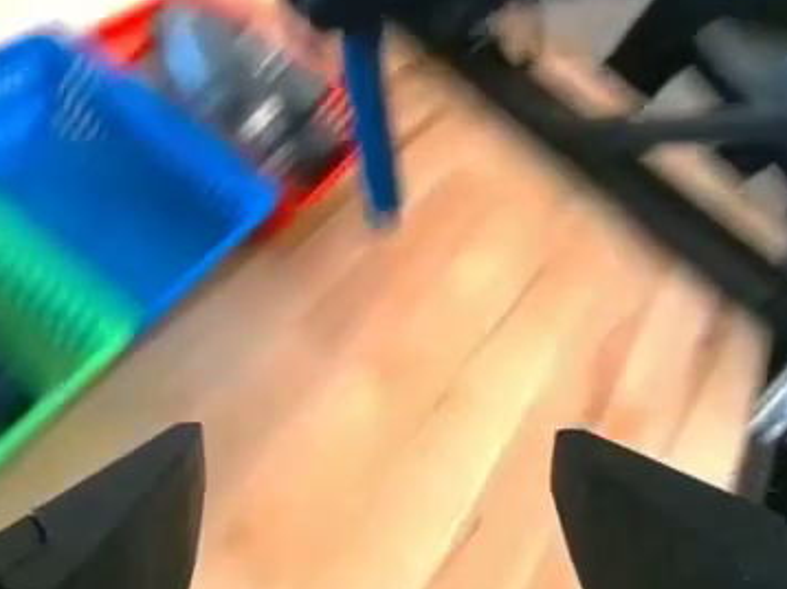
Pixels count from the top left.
**In this view, is the blue tray at pixel (130, 185) located to the left of the fingertips? Write 1 for yes and 0 for no.**
1

**What horizontal direction in the frame should the red tray at pixel (126, 29) be shifted so that it lines up with the gripper?**
right

**The direction from the red tray at pixel (126, 29) to the blue tray at pixel (130, 185) in the image: down or up?**
down

**Relative to the thin blue stick at pixel (361, 40), how far left/right, up/down and forward/back is the red tray at pixel (126, 29), using the camera's directions? Roughly is fine.**
12 cm to the left / 10 cm up / 22 cm forward

